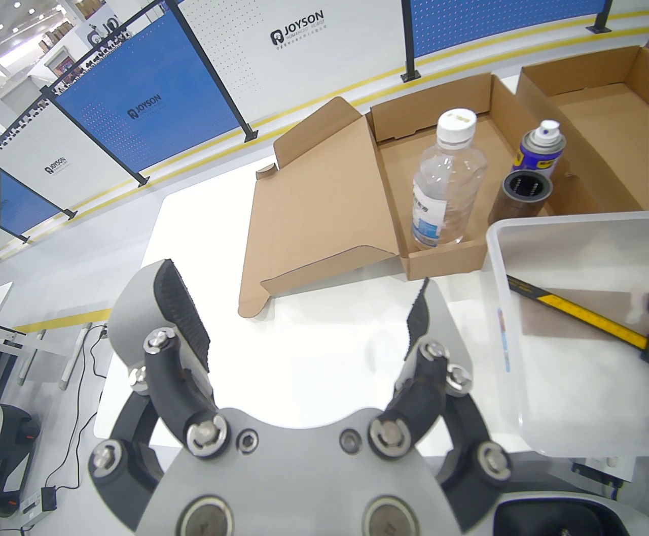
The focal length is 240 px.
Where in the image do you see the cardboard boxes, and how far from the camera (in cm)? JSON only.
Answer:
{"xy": [315, 202], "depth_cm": 41.8}

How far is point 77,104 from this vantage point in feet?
6.557

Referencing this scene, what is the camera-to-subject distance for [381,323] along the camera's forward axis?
0.325 metres

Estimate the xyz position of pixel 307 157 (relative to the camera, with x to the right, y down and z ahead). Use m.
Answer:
(0.001, -0.229, 0.484)

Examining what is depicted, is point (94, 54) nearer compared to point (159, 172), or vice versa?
point (94, 54)

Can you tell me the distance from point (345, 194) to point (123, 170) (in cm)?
330.7

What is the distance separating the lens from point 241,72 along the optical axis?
192.1 centimetres

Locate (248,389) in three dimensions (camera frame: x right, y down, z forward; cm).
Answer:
(-8.4, 17.1, 34.8)

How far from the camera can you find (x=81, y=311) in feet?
6.354

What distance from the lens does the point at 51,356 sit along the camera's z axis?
155.0cm

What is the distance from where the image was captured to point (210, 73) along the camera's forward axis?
75.52 inches

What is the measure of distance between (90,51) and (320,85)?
73.30 inches

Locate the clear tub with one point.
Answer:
(500, 304)

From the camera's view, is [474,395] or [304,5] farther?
[304,5]

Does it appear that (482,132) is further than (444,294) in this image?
Yes

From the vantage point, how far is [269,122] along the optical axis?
2.314 meters

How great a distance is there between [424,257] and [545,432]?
21.1cm

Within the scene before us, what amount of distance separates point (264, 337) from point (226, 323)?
0.082 m

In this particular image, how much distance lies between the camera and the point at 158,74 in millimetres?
1894
